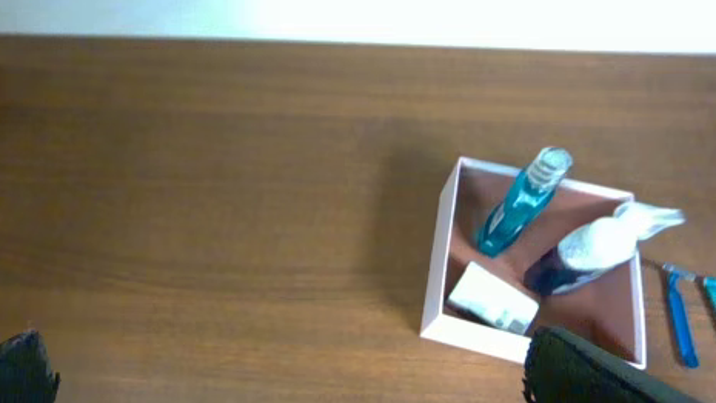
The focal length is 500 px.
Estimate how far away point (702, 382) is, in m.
0.536
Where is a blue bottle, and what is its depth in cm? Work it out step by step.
Pixel: (525, 202)
Endpoints: (510, 191), (540, 213)
Apparent size = √((540 - 510)² + (213 - 191)²) = 37 px
Physical size ≈ 3.6 cm
Depth = focal length × physical size / apparent size = 500 × 3.6 / 37 = 48.6 cm
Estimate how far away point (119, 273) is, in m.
0.612
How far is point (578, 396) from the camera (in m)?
0.080
